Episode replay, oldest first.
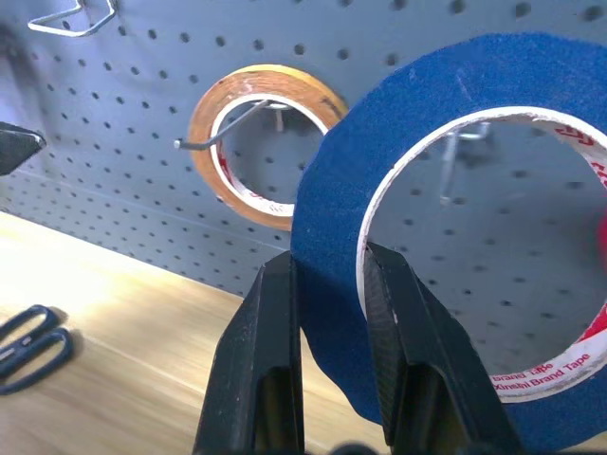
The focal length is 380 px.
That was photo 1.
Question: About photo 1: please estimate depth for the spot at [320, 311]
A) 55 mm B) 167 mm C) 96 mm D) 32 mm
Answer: C

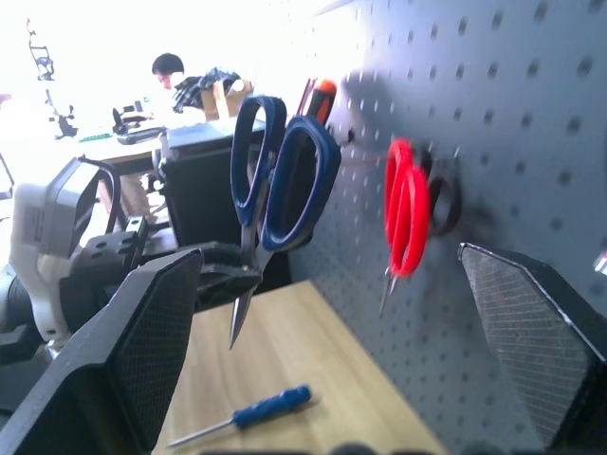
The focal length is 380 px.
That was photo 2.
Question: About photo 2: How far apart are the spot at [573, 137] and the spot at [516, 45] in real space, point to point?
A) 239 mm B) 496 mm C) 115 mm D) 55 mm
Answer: D

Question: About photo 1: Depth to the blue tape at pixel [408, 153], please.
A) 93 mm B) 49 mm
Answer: A

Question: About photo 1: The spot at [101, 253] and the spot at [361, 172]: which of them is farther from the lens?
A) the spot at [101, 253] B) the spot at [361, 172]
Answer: A

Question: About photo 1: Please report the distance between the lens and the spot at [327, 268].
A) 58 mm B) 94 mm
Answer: B

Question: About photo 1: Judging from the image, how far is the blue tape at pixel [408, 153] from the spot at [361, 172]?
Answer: 13 mm

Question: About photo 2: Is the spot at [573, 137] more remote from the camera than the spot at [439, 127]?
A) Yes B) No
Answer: B

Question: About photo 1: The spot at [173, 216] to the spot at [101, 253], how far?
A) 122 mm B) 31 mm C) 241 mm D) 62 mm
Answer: A

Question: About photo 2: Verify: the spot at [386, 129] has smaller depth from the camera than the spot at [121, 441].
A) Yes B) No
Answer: B

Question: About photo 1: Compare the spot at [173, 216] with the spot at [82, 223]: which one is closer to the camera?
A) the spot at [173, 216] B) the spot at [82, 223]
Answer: A

